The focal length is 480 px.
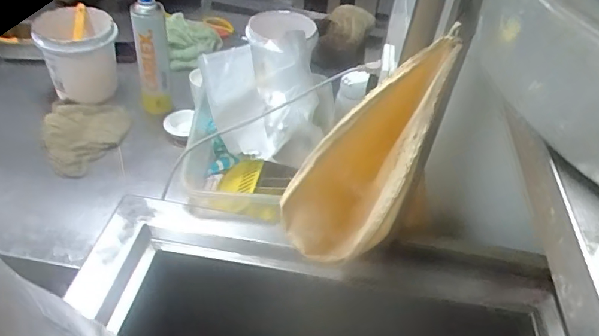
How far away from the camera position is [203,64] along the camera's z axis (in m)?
0.83

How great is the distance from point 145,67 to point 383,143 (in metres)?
0.56

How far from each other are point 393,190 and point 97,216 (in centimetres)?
54.9

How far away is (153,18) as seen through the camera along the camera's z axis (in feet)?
2.87

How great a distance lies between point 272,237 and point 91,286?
0.26m

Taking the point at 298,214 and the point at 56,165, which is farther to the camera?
the point at 56,165

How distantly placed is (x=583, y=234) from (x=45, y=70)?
111.4 centimetres

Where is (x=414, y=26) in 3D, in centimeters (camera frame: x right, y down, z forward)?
(15.1, -18.7, 62.7)

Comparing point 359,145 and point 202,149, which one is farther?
point 202,149

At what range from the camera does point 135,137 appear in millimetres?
944

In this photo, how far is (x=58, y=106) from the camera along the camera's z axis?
38.46 inches

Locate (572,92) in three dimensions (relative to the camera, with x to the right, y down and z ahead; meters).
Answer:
(0.115, -0.032, 0.200)

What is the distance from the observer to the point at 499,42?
24.5 cm

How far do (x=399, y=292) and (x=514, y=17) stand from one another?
550mm

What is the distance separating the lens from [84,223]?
80.6 centimetres

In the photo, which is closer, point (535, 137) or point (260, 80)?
point (535, 137)

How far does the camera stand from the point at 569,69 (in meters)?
0.20

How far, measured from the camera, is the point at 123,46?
1117mm

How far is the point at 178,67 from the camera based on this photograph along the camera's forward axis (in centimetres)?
114.5

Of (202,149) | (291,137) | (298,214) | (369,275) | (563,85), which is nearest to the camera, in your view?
(563,85)

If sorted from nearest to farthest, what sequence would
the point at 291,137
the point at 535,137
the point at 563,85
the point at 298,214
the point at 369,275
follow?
the point at 563,85 → the point at 535,137 → the point at 298,214 → the point at 369,275 → the point at 291,137

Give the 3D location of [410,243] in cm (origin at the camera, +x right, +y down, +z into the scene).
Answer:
(16.5, 11.2, 70.8)

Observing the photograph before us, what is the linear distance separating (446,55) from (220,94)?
45.0 centimetres
